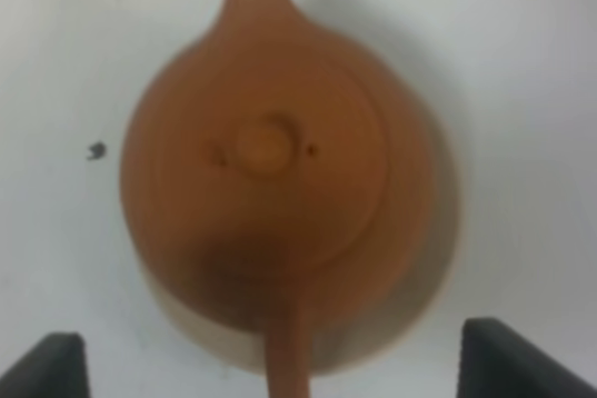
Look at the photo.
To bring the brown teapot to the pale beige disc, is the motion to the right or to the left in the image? Right
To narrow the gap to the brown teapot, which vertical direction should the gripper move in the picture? Up
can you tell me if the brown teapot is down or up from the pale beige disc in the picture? Up
